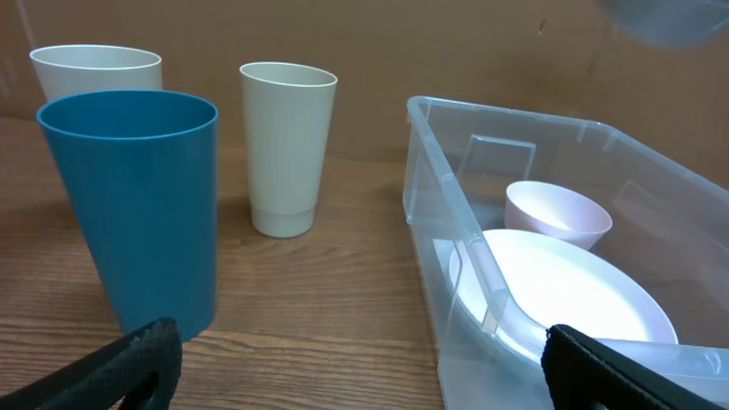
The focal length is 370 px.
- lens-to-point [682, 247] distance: 36 cm.
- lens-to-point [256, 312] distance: 31 cm.
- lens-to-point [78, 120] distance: 22 cm.
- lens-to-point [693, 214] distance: 36 cm.
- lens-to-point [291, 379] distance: 26 cm.
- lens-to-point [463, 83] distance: 56 cm.
